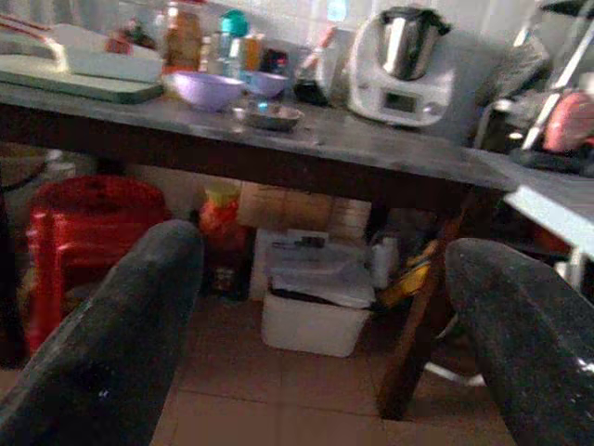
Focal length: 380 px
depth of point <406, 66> Around 1.000 meters
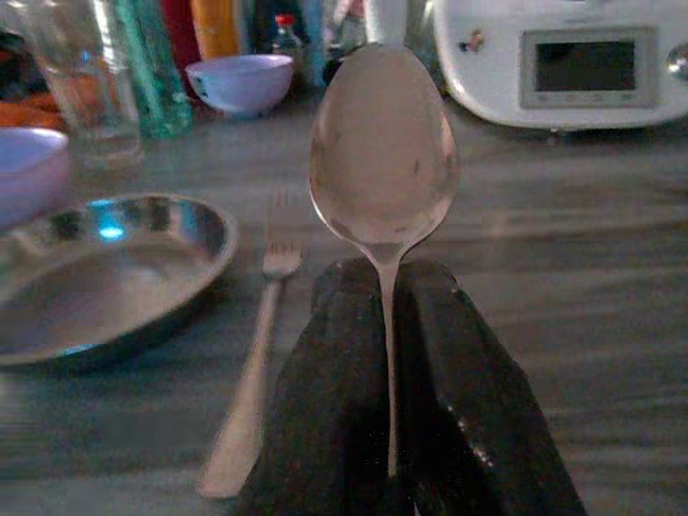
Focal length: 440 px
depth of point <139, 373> Around 0.189 meters
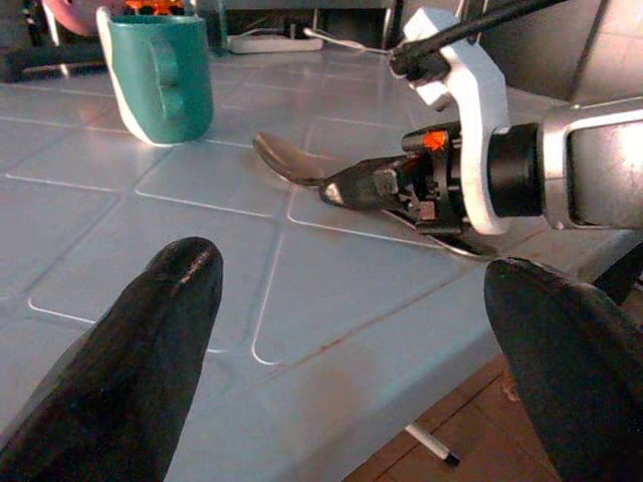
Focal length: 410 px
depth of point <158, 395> Around 0.066 meters
